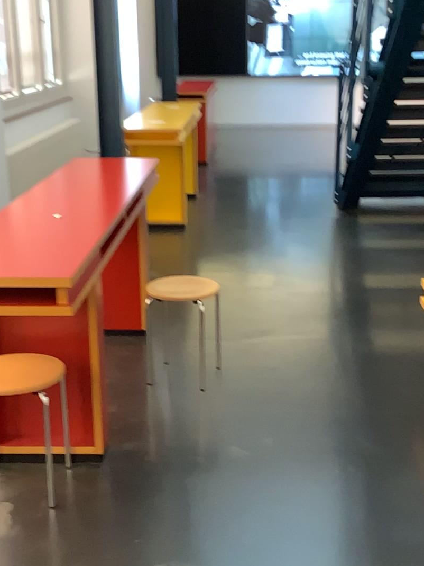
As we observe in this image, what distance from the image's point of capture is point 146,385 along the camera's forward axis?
398 centimetres

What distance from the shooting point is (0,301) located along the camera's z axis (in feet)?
8.46

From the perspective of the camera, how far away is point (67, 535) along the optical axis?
279cm

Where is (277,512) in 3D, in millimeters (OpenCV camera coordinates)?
(226, 789, 2913)

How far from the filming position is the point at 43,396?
129 inches

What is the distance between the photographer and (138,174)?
4247 mm

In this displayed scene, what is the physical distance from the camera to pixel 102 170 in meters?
4.26

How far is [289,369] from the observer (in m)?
4.11

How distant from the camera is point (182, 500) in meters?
3.00

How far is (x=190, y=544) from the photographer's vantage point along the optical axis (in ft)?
8.98

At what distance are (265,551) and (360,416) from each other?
1069 millimetres

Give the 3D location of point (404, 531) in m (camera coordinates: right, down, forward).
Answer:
(0.64, 0.82, 2.79)

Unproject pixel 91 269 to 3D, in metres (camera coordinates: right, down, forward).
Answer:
(-0.39, -0.04, 2.73)
